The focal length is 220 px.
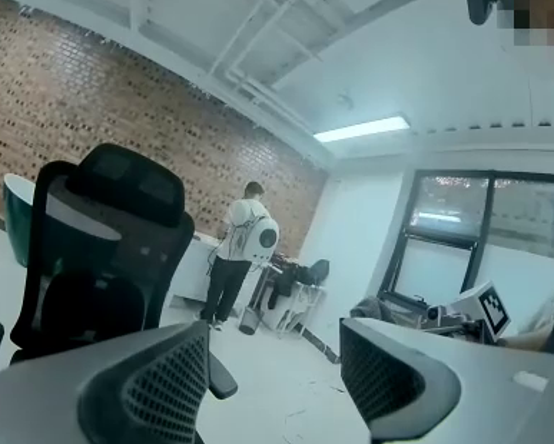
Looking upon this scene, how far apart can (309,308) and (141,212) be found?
103.52 inches

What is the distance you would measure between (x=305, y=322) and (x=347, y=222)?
1.526 meters

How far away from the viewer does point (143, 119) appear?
2.121 metres

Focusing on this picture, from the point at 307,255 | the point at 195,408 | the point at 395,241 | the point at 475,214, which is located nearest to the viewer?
the point at 195,408

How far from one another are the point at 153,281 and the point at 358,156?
3.262m

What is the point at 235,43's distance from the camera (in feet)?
5.968

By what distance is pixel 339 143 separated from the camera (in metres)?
3.093

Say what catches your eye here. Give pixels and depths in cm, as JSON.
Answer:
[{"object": "chair", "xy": [93, 272], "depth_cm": 52.3}]

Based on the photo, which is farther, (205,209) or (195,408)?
(205,209)

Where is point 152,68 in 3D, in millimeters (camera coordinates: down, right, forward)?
(-1836, -1487, 2039)

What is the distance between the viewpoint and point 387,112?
2.195 m

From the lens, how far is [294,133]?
3.095 meters

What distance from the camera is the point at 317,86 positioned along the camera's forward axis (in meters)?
2.200

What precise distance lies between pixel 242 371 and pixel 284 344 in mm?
858

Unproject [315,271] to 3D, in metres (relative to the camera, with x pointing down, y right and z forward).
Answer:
(0.676, 0.526, 2.885)

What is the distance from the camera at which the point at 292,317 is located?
2691 mm

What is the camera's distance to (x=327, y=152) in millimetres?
3424
